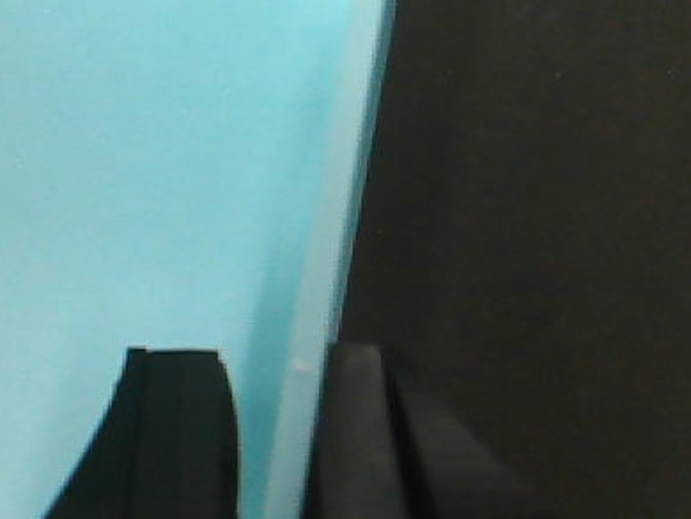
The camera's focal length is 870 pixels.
the point at [557, 250]/the point at [321, 486] farther from lens: point at [557, 250]
camera range to the point at [530, 43] (millimeters): 530
camera range to the point at [314, 16] (millimeters): 231
depth at the point at [131, 252] (millimeters): 216
the point at [215, 470] depth (millimeters): 92
lens-to-point at [574, 43] distance (millimeters): 528
